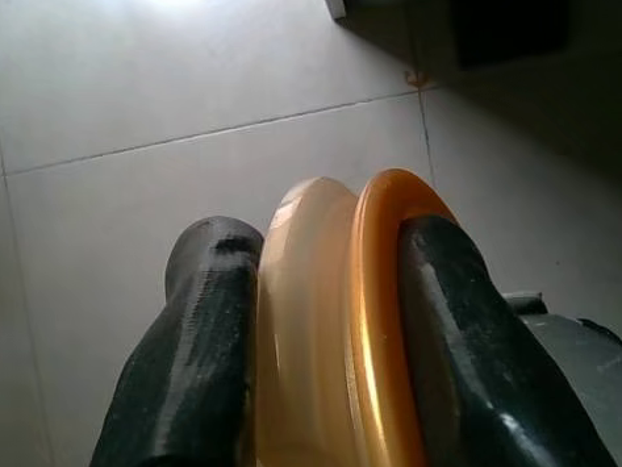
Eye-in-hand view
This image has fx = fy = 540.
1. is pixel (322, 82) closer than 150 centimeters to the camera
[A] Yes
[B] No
[A] Yes
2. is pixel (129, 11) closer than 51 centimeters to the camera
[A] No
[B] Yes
[A] No
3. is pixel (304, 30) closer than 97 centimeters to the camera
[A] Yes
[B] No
[A] Yes
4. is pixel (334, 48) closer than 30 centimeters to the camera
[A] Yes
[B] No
[B] No
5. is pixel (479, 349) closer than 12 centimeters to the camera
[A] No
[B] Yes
[B] Yes
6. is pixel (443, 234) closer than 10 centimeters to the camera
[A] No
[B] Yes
[B] Yes
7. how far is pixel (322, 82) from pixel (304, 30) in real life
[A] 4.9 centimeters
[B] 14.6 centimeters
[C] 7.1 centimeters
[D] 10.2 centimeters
[C] 7.1 centimeters
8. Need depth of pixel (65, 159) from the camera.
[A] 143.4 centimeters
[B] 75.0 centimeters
[B] 75.0 centimeters
